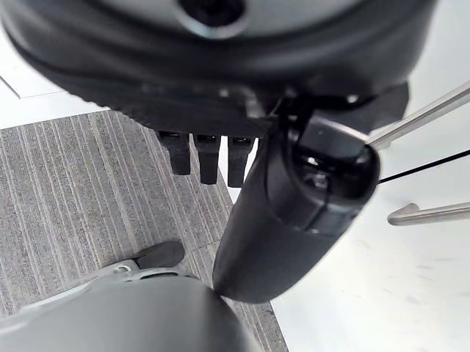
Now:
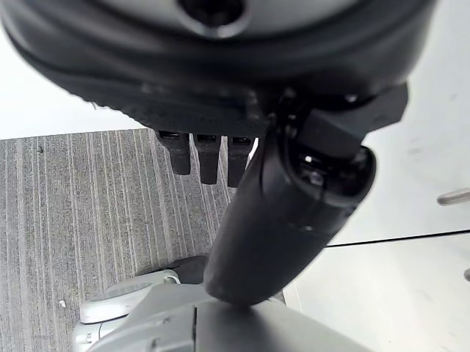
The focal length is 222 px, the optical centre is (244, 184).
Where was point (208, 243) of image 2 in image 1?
[174, 228]
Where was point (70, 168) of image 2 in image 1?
[6, 168]
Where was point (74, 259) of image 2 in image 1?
[29, 265]
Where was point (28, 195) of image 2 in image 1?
out of view
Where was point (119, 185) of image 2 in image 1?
[64, 179]
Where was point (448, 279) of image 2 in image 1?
[373, 227]
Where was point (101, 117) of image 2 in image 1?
[28, 107]
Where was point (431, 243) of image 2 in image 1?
hidden
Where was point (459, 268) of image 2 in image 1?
[380, 215]
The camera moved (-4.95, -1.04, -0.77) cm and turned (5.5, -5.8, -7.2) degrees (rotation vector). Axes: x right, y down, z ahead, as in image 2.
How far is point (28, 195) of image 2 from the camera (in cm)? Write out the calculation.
Match in image 1: out of view, so can't triangulate
Depth: about 59.2 cm
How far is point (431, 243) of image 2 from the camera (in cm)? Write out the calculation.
Match in image 1: hidden, so can't triangulate
Depth: about 20.5 cm
